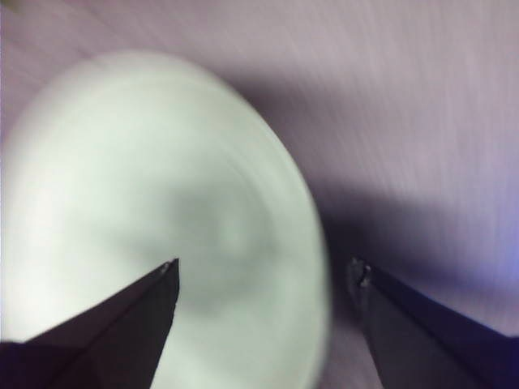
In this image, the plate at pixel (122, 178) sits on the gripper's left.
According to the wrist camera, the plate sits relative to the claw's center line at 8 millimeters up.
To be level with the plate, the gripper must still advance 82 millimeters.
